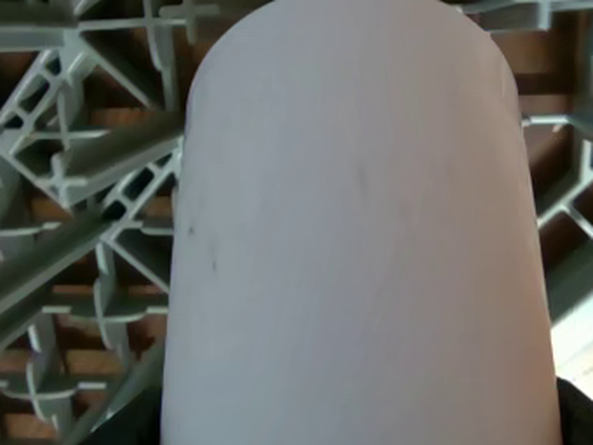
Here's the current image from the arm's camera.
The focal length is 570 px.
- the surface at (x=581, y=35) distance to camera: 19 cm
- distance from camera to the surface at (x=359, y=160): 8 cm
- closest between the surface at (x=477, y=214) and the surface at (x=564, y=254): the surface at (x=477, y=214)
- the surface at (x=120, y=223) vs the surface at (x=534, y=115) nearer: the surface at (x=534, y=115)
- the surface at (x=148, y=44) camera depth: 21 cm
